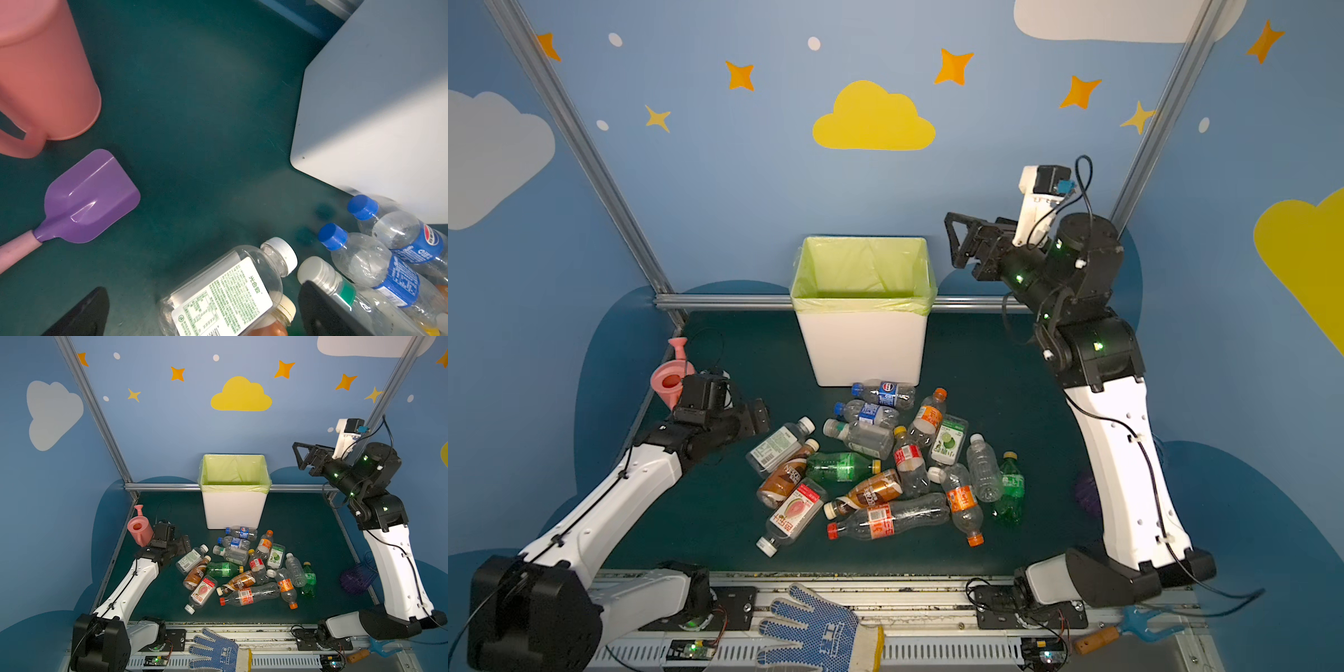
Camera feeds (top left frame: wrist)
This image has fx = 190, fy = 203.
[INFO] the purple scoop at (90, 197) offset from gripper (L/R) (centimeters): left by 11.1
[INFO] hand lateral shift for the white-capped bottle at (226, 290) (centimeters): right by 2.6
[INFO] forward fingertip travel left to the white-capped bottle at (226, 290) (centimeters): 6.0
